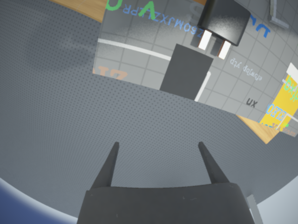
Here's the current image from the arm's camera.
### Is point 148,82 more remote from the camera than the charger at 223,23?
Yep.

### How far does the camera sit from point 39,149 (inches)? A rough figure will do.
47 inches or so.

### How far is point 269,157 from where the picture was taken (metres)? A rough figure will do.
The depth is 1.32 metres.

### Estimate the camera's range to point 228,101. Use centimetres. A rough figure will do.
Point 228,101 sits about 16 centimetres away.

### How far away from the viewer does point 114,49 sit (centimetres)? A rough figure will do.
Maybe 12 centimetres.

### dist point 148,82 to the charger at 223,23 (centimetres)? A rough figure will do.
It comes to 9 centimetres.

